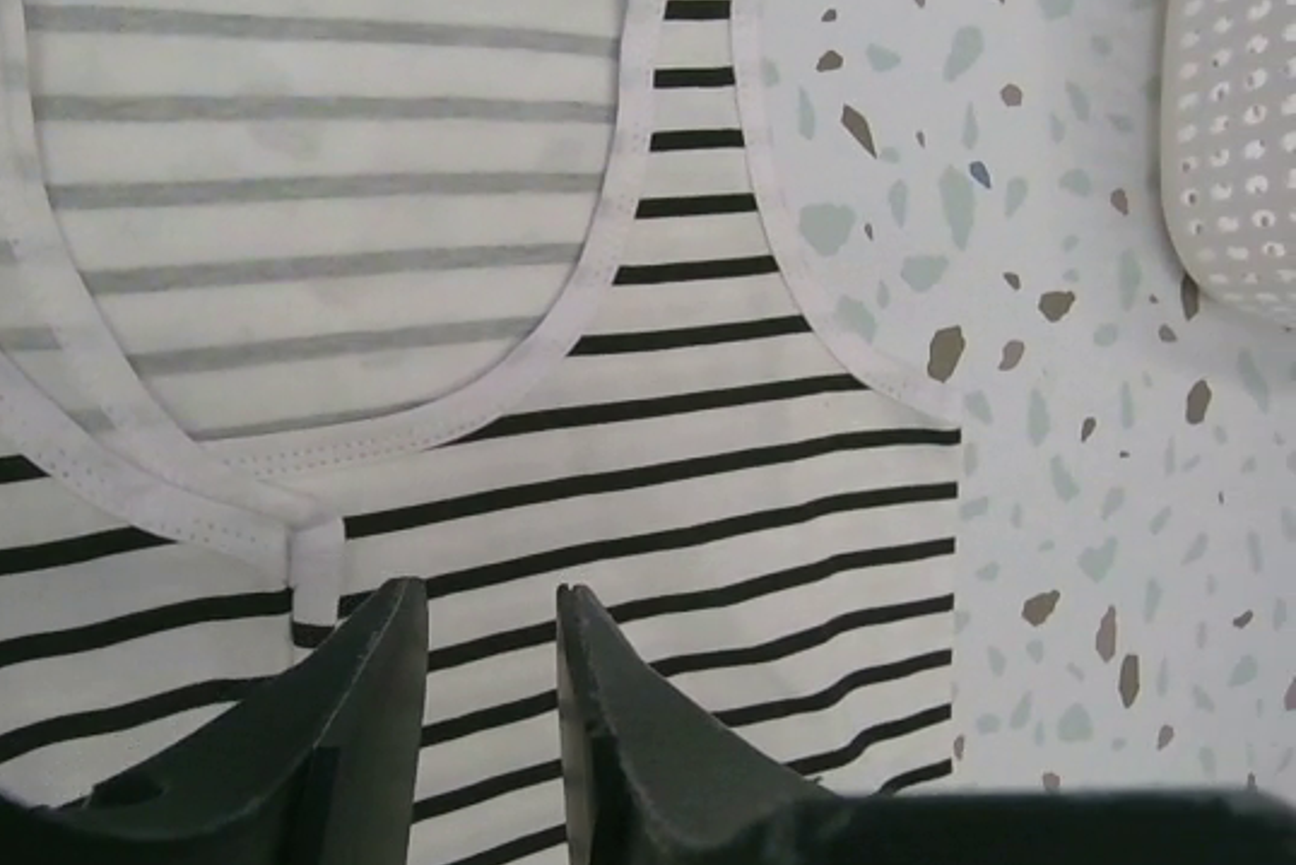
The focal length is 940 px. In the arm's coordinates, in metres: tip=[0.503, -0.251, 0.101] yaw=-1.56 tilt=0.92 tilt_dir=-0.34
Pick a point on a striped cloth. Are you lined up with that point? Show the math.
Striped cloth: pixel (218, 283)
Going straight down, the gripper lands at: (357, 549)
Offset right in the picture ≈ -0.032 m
Offset up in the picture ≈ 0.061 m
Picture right, in the arm's axes = (cos(yaw), sin(yaw)) = (cos(-1.56), sin(-1.56)) = (0.011, -1.000)
Picture up, in the arm's axes = (-sin(yaw), cos(yaw)) = (1.000, 0.011)
Move = offset right × picture right + offset up × picture up = -0.032 × (0.011, -1.000) + 0.061 × (1.000, 0.011) = (0.061, 0.033) m
New position = tip + move = (0.503, -0.251) + (0.061, 0.033) = (0.564, -0.218) m
Length of the move = √(0.061² + 0.033²) = 0.069 m
Lined up (within 0.02 m)? 0.069 ≥ 0.02, so no
